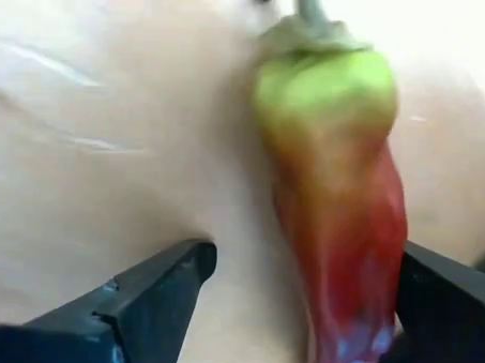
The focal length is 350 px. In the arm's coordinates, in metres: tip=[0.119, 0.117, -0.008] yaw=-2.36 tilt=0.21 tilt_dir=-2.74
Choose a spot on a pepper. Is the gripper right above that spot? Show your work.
Pepper: at (338, 193)
Spot straight below the gripper: (299, 253)
Error right in the image ≈ 0.003 m
Error up in the image ≈ 0.029 m
Image right, in the arm's axes = (cos(yaw), sin(yaw)) = (cos(-2.36), sin(-2.36)) = (-0.710, -0.704)
Image up, in the arm's axes = (-sin(yaw), cos(yaw)) = (0.704, -0.710)
Move = error right × image right + error up × image up = 0.003 × (-0.710, -0.704) + 0.029 × (0.704, -0.710) = (0.018, -0.023) m
New position = tip + move = (0.119, 0.117) + (0.018, -0.023) = (0.137, 0.094) m
Distance to move = √(0.018² + (-0.023)²) = 0.029 m
Lined up (within 0.02 m)? 0.029 ≥ 0.02, so no
